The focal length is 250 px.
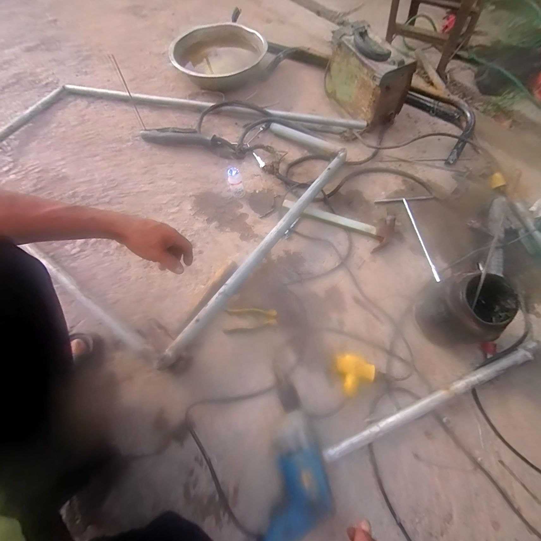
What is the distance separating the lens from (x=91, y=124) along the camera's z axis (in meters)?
1.010

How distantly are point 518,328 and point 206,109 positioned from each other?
120.8 cm

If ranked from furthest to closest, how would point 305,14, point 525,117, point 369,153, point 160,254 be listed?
point 305,14
point 525,117
point 369,153
point 160,254

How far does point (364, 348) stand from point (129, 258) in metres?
0.689

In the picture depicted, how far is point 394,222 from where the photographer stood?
74.8 centimetres

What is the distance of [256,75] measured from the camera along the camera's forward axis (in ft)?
3.701

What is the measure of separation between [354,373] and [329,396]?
0.251 feet

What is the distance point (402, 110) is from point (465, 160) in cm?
29.7

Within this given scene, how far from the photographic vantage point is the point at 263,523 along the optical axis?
1.553 feet

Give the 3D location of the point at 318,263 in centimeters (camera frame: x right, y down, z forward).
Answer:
(13.6, -2.0, 71.9)

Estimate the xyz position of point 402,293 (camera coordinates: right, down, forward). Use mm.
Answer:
(358, 62, 684)

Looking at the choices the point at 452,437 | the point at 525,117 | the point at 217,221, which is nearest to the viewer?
the point at 452,437

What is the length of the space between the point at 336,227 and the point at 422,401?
481 mm

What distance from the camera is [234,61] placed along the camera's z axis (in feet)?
3.814

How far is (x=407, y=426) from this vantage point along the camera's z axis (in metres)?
0.575

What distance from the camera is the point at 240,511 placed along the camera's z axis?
489mm

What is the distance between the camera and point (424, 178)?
33.11 inches

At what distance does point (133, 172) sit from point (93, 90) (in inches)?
20.97

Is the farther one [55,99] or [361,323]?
[55,99]

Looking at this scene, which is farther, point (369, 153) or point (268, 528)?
point (369, 153)

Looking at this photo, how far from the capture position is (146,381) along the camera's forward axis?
23.77 inches

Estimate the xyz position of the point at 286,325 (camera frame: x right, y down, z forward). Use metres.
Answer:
(0.041, 0.141, 0.656)

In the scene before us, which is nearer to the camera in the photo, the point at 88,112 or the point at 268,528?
the point at 268,528
